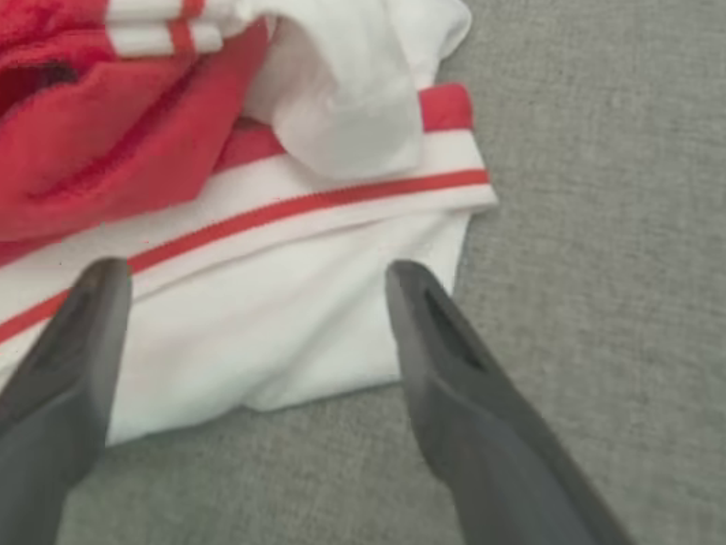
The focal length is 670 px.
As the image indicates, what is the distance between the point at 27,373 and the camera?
7.5 cm

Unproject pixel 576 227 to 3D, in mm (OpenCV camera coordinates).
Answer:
(44, -9, 144)

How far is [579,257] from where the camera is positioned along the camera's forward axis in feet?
0.460

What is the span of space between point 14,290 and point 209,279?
3.6 centimetres

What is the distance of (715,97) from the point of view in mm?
165

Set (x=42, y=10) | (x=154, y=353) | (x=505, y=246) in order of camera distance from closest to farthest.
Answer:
1. (x=42, y=10)
2. (x=154, y=353)
3. (x=505, y=246)

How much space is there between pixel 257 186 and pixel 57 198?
3.7 cm

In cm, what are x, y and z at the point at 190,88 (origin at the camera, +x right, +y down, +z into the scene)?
(-2.9, -3.1, 10.9)

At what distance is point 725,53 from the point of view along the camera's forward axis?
0.572 feet

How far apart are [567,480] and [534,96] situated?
116 millimetres

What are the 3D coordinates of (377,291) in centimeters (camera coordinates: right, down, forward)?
(0.2, 0.4, 12.8)

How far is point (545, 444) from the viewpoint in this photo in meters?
0.076

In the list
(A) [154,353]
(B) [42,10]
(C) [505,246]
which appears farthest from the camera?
(C) [505,246]

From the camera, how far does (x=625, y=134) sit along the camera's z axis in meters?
0.159

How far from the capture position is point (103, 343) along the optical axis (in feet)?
0.273

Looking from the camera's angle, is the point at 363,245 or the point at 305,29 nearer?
the point at 305,29

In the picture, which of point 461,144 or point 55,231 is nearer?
point 55,231

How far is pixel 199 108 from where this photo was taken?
0.110 meters

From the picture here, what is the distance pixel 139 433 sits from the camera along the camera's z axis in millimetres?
112

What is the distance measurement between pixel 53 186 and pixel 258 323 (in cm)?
4.2

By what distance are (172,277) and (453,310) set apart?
0.054m

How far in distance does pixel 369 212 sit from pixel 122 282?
53mm

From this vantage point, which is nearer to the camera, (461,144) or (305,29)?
(305,29)
